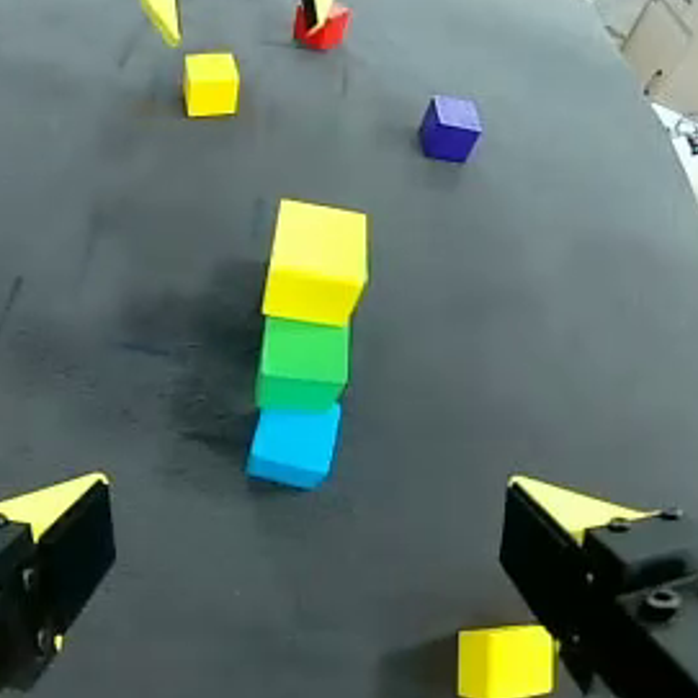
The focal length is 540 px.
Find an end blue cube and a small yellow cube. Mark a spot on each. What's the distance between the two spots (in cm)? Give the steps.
End blue cube: pixel (294, 444), depth ≈ 20.0 cm
Small yellow cube: pixel (209, 70), depth ≈ 31.4 cm
Offset across the image ≈ 20.2 cm
Depth offset = 31.4 − 20.0 = 11.4 cm
Straight-line distance = √(offset across the image² + depth offset²) = √(20.2² + 11.4²) = 23.2 cm
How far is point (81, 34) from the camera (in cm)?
36.8
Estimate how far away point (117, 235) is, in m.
0.273
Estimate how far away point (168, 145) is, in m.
0.314
